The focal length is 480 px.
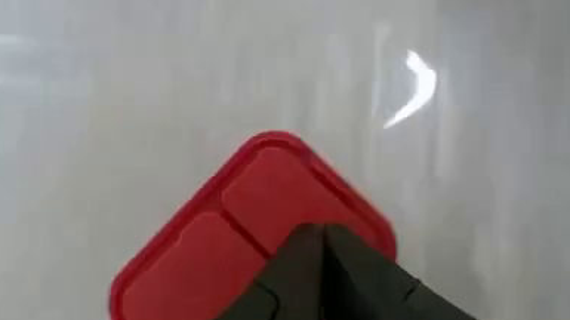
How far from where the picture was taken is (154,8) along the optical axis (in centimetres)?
21.9

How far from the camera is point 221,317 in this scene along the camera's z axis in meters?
0.063

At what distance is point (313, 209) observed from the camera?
10.8cm

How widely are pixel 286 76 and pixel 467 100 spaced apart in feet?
0.247

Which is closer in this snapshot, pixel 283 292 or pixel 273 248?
pixel 283 292

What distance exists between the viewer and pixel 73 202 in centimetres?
20.8

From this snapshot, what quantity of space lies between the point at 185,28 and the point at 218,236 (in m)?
0.134

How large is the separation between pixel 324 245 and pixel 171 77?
0.473 feet

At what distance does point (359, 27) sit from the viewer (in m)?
0.207

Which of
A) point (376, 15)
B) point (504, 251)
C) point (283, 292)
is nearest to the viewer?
point (283, 292)

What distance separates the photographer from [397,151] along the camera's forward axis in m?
0.196

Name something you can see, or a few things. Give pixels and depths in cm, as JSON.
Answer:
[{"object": "red boxy spice container", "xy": [225, 248], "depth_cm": 10.9}]

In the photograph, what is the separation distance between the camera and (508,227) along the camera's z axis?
0.609ft

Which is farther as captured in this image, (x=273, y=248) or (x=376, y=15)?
(x=376, y=15)

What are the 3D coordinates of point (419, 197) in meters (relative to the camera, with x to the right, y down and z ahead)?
(0.054, 0.015, 0.191)

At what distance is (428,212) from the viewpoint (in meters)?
0.190

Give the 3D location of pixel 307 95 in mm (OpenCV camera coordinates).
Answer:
(9, -27, 204)

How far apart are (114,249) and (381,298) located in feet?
0.525
